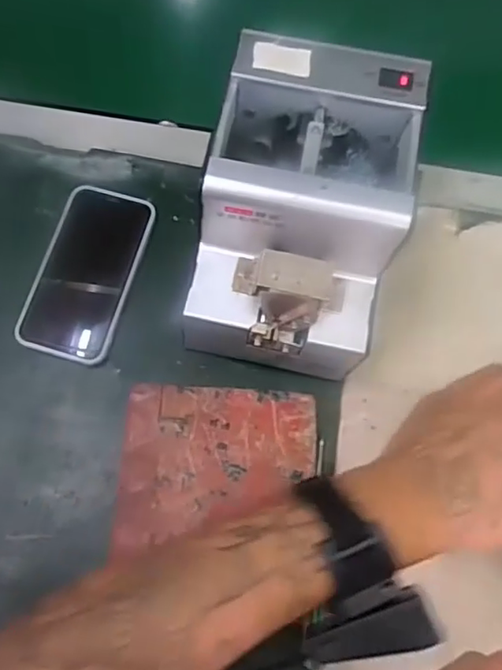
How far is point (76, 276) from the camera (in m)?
0.470
